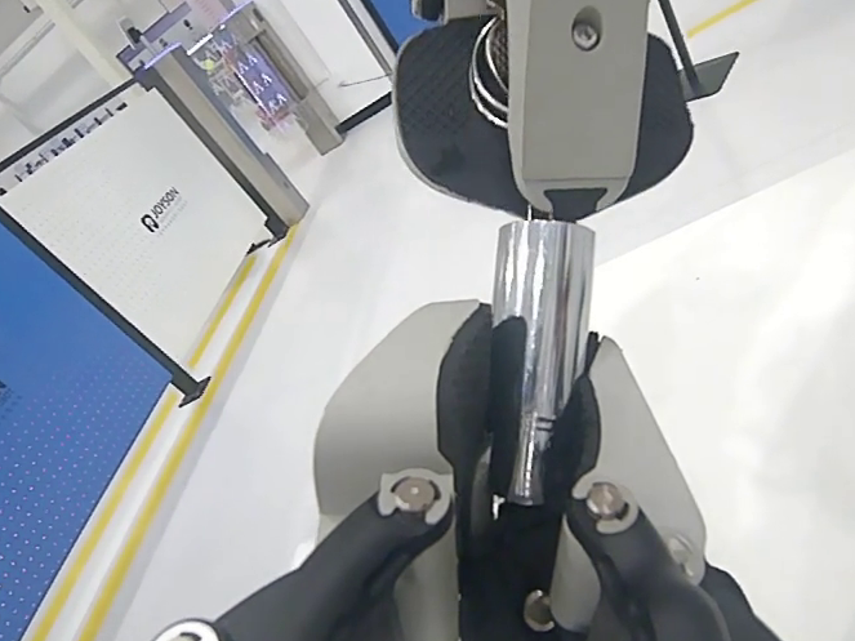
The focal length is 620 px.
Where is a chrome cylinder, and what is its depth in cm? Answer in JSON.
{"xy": [543, 259], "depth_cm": 11.0}
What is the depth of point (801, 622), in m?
0.312
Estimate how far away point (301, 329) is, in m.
2.686
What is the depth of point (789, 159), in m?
1.688
